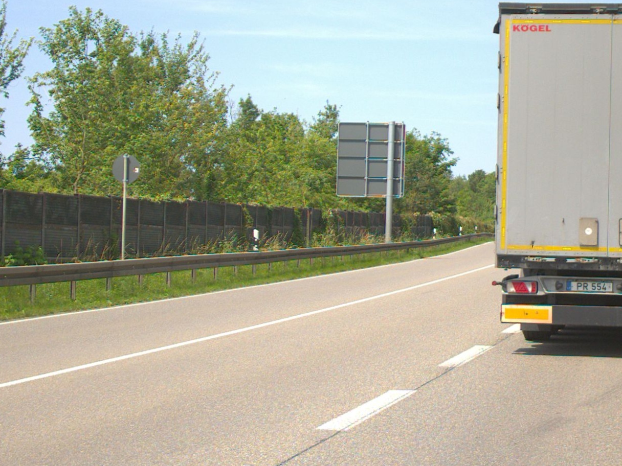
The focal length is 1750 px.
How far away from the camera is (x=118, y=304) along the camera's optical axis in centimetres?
3111

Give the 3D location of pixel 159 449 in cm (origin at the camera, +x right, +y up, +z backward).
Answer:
(-101, -143, -1170)

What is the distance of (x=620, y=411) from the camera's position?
1445cm

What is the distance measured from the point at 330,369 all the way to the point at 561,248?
313 cm

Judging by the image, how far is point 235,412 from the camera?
14.1 meters

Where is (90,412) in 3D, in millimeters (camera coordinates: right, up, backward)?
(-1762, -1426, -14075)

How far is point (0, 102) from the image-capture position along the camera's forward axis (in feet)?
152

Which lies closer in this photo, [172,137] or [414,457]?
[414,457]

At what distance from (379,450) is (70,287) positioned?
783 inches

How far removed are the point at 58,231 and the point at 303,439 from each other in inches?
861

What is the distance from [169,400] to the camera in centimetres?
1493

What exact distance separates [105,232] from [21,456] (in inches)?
980

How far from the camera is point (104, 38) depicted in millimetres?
51874

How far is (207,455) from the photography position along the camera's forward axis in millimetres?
11547

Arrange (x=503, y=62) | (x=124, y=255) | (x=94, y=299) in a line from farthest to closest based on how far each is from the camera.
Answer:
(x=124, y=255)
(x=94, y=299)
(x=503, y=62)

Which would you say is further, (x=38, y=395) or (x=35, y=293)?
(x=35, y=293)

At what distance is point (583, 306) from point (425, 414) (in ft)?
22.5

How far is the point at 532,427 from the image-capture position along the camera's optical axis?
1315 centimetres

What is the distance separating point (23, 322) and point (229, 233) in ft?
66.4

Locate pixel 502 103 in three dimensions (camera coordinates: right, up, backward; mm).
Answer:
(2119, 1428, -19370)

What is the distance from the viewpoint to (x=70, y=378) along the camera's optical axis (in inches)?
672

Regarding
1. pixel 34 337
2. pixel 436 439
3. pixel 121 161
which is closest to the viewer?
pixel 436 439
